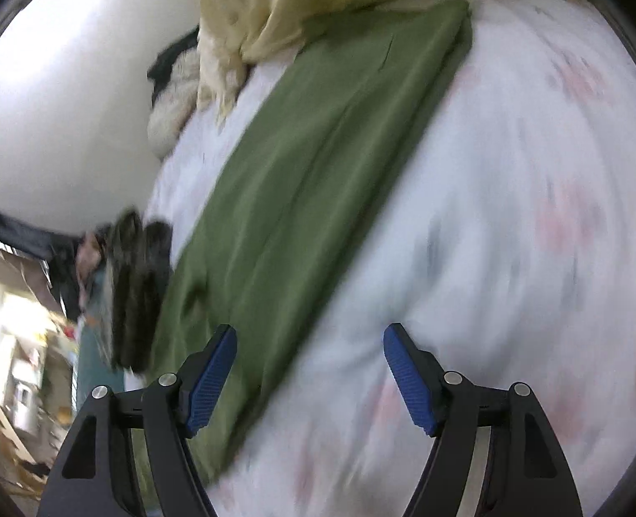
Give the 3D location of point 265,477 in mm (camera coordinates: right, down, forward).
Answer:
(-32, 139, 116)

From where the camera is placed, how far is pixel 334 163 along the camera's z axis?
0.132 m

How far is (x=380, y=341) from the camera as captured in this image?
0.102 metres

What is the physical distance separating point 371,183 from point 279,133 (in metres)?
0.108

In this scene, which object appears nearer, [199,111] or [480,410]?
[480,410]

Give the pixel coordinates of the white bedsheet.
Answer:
[508, 235]

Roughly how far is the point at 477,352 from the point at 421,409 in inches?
1.11

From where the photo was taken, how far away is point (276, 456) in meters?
0.116

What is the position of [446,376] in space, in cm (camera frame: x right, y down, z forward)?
(4.1, 3.6, 6.7)

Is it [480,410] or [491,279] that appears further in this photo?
[491,279]

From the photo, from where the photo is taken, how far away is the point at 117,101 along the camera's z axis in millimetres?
846

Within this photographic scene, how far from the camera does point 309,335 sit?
0.127 m

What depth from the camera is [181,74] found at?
2.810 ft

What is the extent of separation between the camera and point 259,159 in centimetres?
19.3

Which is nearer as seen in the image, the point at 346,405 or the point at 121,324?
the point at 346,405

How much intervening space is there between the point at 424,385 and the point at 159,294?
0.394 meters

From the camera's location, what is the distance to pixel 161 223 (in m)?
0.410

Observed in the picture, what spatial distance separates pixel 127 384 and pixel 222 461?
0.542 m
